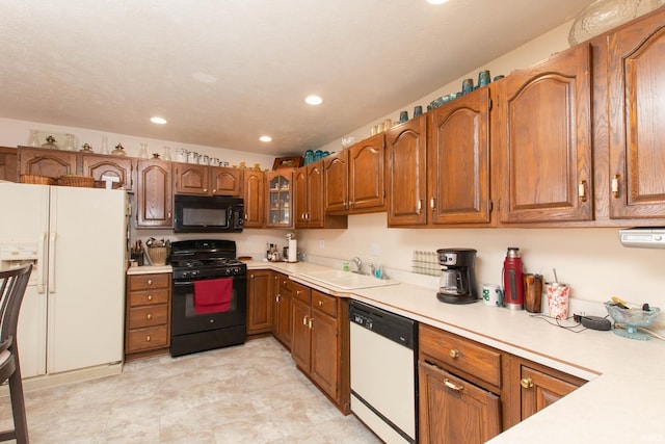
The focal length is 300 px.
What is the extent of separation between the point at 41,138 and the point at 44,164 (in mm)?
284

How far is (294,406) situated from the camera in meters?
2.33

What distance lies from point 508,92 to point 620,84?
449mm

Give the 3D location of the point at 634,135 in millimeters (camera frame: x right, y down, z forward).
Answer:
(1117, -319, 1123)

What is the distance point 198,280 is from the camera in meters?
3.28

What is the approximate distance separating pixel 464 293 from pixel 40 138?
416 cm

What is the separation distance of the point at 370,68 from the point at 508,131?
1019 millimetres

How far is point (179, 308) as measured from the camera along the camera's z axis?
10.5 feet

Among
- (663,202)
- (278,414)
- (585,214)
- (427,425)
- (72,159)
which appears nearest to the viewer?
(663,202)

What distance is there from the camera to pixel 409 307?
1.75 m

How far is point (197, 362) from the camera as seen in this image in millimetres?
3082

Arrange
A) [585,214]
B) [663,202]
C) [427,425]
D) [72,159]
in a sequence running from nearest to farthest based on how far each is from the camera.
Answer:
[663,202] → [585,214] → [427,425] → [72,159]

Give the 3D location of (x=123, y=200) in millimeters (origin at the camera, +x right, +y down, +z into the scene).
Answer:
(-2002, -209, 2902)

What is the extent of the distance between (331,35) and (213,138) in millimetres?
2473

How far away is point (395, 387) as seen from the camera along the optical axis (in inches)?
68.6

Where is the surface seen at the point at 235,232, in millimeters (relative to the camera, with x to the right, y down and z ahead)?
(-1282, 137, 4004)

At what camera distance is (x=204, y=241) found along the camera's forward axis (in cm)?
391

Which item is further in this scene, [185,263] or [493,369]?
[185,263]

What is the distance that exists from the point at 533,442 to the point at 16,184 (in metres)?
3.64

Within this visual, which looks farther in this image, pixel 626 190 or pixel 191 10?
pixel 191 10

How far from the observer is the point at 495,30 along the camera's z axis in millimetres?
1682

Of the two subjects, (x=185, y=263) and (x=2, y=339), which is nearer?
(x=2, y=339)

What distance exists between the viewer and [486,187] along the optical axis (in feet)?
5.35
